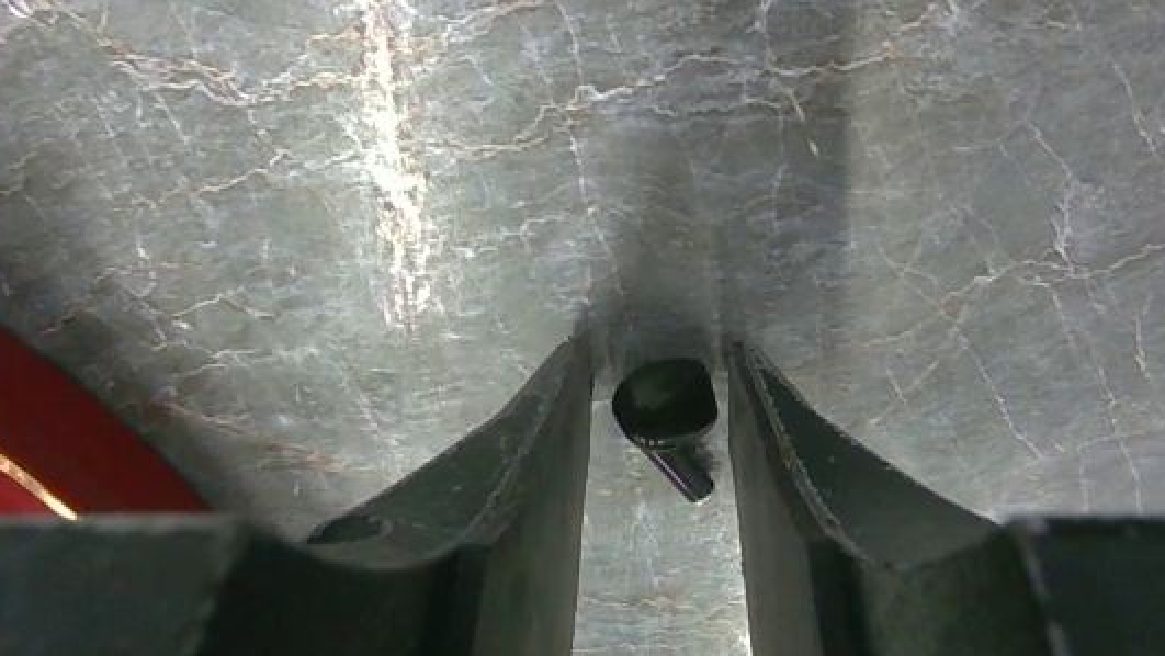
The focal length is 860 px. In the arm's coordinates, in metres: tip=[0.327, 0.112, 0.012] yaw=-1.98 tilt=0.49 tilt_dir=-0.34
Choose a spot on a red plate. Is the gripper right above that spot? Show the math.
Red plate: at (53, 453)
Spot straight below the gripper: (660, 364)
Gap right in the image ≈ -0.099 m
Gap up in the image ≈ -0.008 m
Image right, in the arm's axes = (cos(yaw), sin(yaw)) = (cos(-1.98), sin(-1.98)) = (-0.398, -0.917)
Image up, in the arm's axes = (-sin(yaw), cos(yaw)) = (0.917, -0.398)
Move = gap right × image right + gap up × image up = -0.099 × (-0.398, -0.917) + (-0.008) × (0.917, -0.398) = (0.032, 0.094) m
Goal = tip + move = (0.327, 0.112) + (0.032, 0.094) = (0.359, 0.206) m
Length of the move = √(0.032² + 0.094²) = 0.099 m
Lined up (within 0.02 m)? 0.099 ≥ 0.02, so no
